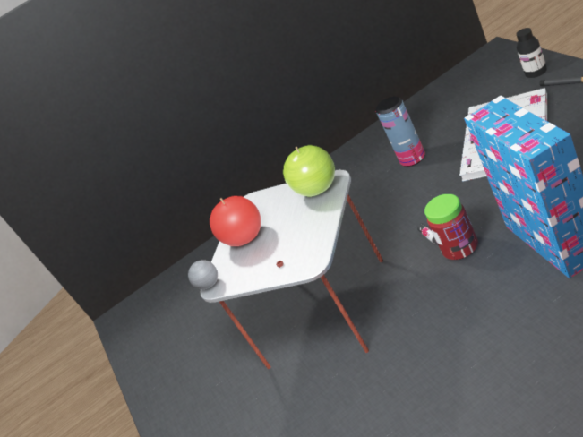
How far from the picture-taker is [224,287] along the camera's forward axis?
111.0cm

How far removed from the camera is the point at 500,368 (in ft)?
3.308

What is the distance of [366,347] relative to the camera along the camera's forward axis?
1141 millimetres

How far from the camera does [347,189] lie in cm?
116.6

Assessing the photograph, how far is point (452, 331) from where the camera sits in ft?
3.600

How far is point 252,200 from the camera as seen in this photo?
1.264m

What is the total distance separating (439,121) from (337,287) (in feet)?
1.525

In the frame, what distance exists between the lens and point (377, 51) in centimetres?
168.4

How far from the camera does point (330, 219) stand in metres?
1.117

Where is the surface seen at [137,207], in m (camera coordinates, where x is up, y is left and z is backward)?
(0.023, 0.316, -1.589)

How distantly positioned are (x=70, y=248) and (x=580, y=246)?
3.258 ft

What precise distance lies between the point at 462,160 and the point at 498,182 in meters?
0.267

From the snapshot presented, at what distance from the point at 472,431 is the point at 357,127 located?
917 mm

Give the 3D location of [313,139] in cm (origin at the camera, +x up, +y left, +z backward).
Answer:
(17.7, -5.0, -169.9)

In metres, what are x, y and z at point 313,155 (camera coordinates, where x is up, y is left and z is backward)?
(0.095, -0.034, -1.146)

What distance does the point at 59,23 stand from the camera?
1.401m

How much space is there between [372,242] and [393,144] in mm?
265
